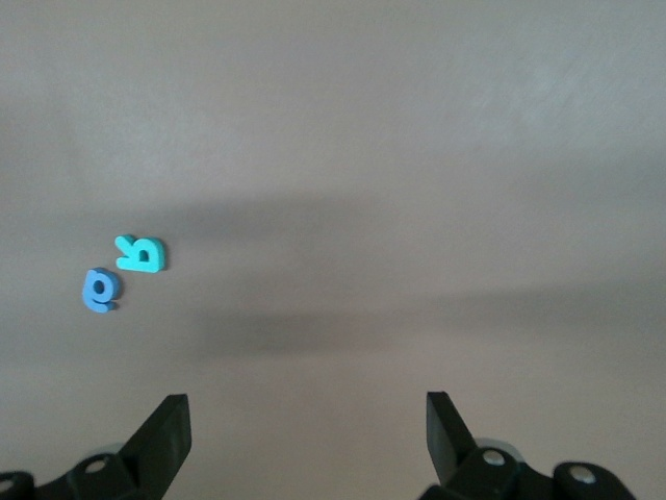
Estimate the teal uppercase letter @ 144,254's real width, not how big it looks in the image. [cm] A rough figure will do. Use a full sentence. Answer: To fit around the teal uppercase letter @ 144,254, the fingers should spread 3 centimeters.
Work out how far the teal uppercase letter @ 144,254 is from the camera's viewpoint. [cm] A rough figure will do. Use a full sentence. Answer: By my estimate, the teal uppercase letter @ 144,254 is 30 centimeters from the camera.
